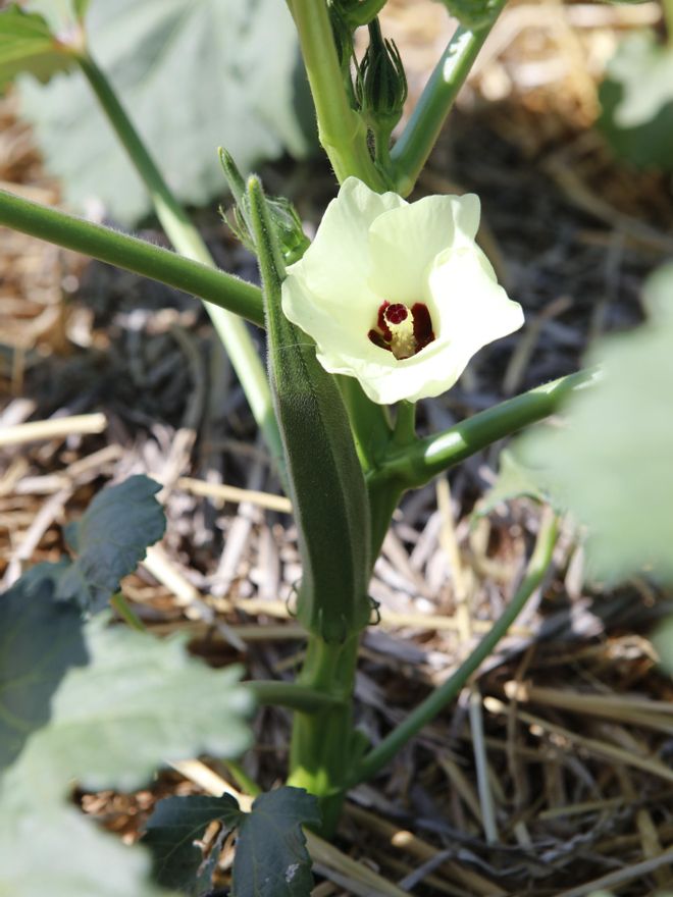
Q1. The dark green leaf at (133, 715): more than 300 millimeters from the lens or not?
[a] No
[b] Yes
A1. [b] Yes

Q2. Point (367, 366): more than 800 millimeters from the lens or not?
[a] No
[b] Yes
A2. [a] No

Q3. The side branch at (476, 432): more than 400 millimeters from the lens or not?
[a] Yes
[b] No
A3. [a] Yes

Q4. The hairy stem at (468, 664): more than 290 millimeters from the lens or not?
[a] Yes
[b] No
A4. [a] Yes

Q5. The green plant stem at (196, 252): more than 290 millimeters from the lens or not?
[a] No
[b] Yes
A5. [b] Yes

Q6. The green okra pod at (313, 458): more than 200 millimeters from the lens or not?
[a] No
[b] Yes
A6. [b] Yes

